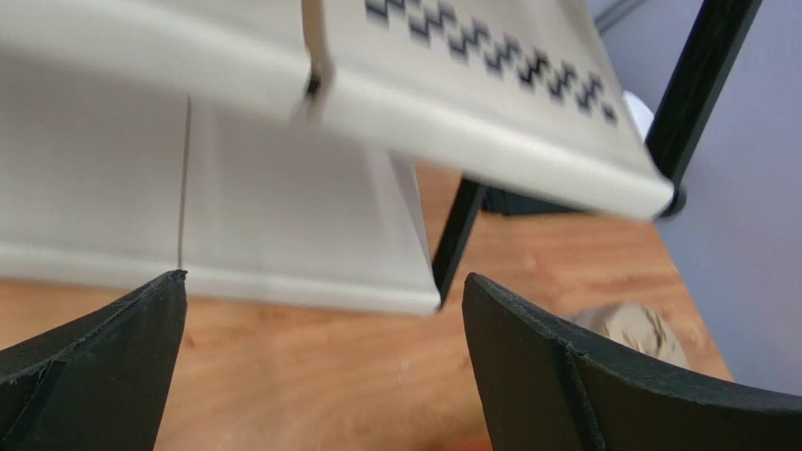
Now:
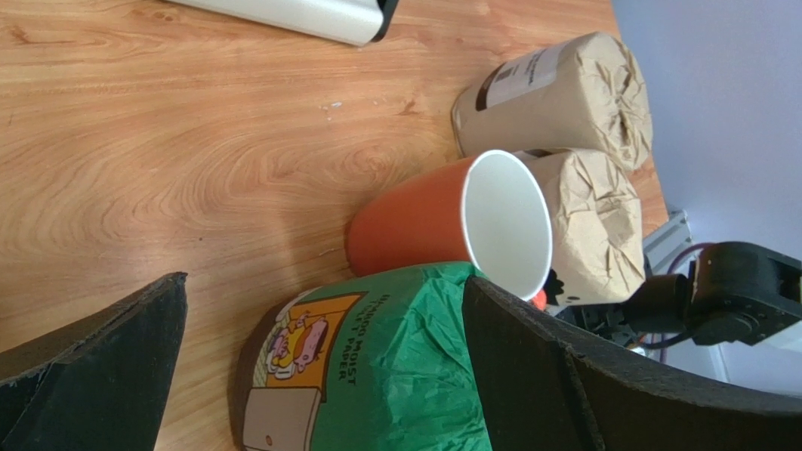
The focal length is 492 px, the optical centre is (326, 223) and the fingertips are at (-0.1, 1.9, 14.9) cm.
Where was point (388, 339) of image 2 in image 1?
out of view
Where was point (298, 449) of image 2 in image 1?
out of view
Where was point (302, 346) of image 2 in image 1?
out of view
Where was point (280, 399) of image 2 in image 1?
out of view
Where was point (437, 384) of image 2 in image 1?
out of view
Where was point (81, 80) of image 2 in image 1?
[223, 369]
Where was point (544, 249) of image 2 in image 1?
out of view
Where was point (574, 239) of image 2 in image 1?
out of view
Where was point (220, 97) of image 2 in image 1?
[315, 370]
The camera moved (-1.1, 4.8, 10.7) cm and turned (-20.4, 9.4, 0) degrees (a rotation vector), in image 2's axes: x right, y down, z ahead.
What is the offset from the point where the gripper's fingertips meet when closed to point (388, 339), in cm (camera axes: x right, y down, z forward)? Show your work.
Match in image 1: out of view, so can't triangulate
Depth ≈ 18.2 cm
Right of the camera = (x - centre x) * depth / focal length = (388 - 326) * 18.2 / 492 = 2.3 cm
Down from the camera = (y - centre y) * depth / focal length = (339 - 223) * 18.2 / 492 = 4.3 cm
Offset = (right, down, depth) - fingertips = (2.3, 4.3, 18.2) - (-0.1, 1.9, 14.9) = (2.4, 2.4, 3.3) cm
Between the fingers? no
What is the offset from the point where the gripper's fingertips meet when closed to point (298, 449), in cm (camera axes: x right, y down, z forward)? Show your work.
Match in image 1: out of view, so can't triangulate
Depth ≈ 20.1 cm
Right of the camera = (x - centre x) * depth / focal length = (298 - 326) * 20.1 / 492 = -1.1 cm
Down from the camera = (y - centre y) * depth / focal length = (449 - 223) * 20.1 / 492 = 9.2 cm
Offset = (right, down, depth) - fingertips = (-1.1, 9.2, 20.1) - (-0.1, 1.9, 14.9) = (-1.0, 7.3, 5.2) cm
Between the fingers? no
